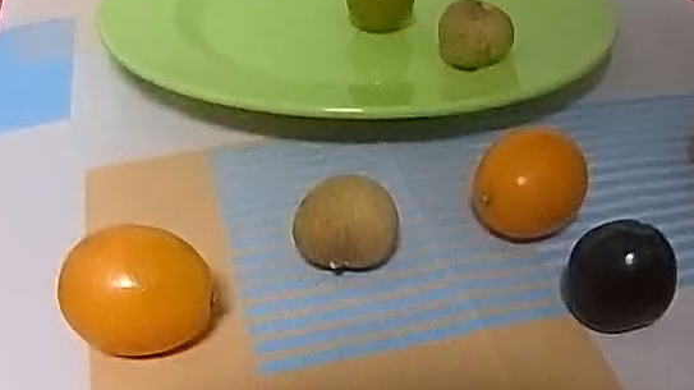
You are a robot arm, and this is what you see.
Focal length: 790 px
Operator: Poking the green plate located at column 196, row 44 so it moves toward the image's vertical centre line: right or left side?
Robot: Left.
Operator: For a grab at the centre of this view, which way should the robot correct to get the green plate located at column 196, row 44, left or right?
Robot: Left.
